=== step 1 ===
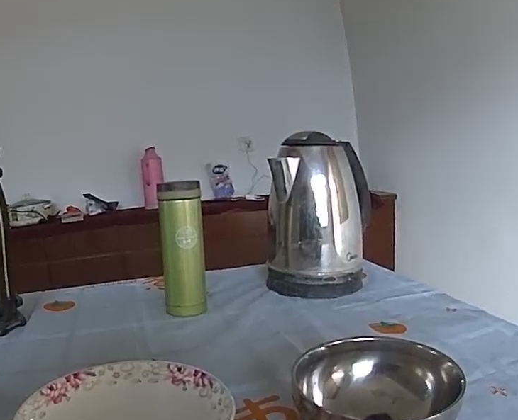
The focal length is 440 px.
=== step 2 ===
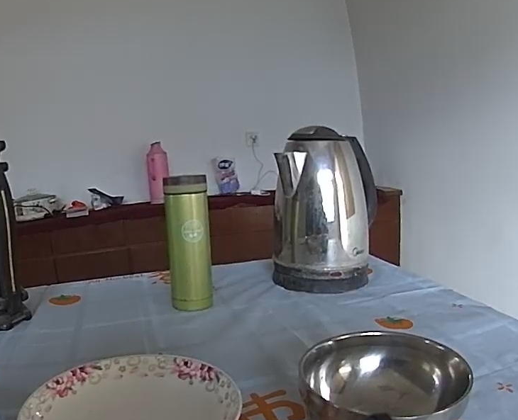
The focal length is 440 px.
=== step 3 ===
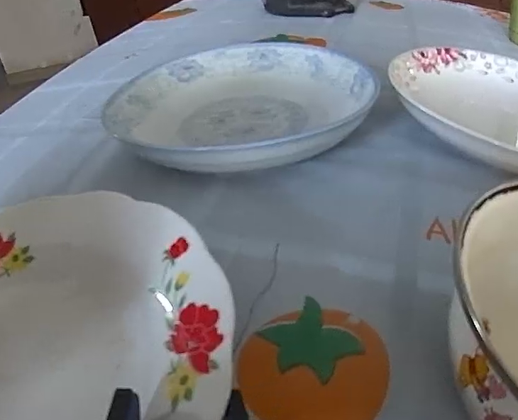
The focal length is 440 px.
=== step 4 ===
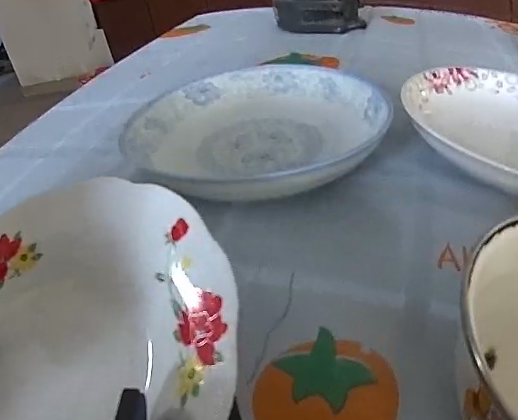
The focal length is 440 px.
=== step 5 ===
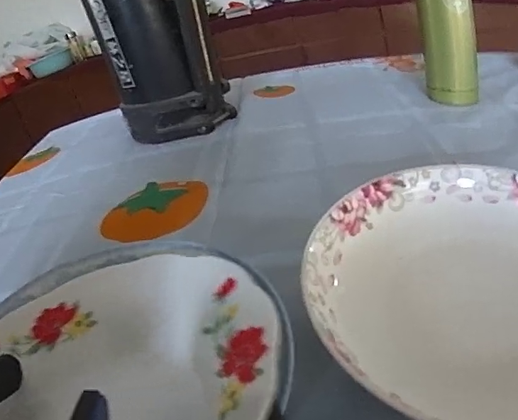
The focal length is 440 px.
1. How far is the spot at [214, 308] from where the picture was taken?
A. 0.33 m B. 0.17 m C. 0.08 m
B
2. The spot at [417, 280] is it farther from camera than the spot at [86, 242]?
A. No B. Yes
A
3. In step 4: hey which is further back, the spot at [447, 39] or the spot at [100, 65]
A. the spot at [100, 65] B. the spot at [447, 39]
A
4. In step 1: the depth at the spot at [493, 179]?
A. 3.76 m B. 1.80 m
B
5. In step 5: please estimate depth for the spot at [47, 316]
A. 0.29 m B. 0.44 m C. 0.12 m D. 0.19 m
D
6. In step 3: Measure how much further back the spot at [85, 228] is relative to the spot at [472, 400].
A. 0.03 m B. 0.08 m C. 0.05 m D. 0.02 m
B
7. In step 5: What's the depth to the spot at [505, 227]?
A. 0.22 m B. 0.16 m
A
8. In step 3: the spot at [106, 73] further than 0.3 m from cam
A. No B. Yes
B
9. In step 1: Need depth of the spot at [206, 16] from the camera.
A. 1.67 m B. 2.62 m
B
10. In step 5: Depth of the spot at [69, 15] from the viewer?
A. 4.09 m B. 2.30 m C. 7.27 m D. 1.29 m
B
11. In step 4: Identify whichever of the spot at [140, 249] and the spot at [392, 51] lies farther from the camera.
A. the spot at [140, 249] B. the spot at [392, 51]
B
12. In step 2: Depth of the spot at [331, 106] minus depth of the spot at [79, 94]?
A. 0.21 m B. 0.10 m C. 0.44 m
C
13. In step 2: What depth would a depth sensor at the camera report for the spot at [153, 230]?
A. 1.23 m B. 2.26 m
B
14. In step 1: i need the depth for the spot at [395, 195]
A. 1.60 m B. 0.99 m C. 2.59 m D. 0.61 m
C
